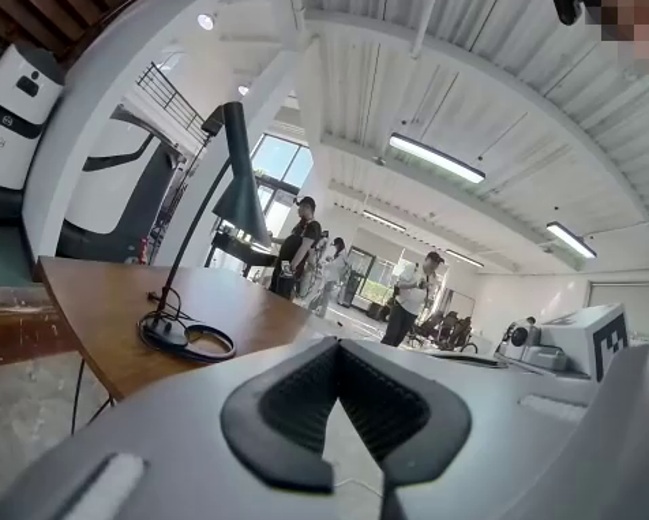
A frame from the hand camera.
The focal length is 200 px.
Operator: How far is point (453, 302) from point (446, 187), in meters?
Robot: 3.34
Operator: How far does point (202, 71) lie from the point of view of this shot, in meters?
Robot: 4.40
Operator: please estimate depth for point (190, 339)
In meters, please.
Robot: 0.45
Operator: Distance from point (473, 153) to point (488, 303), in meters?
Robot: 4.64
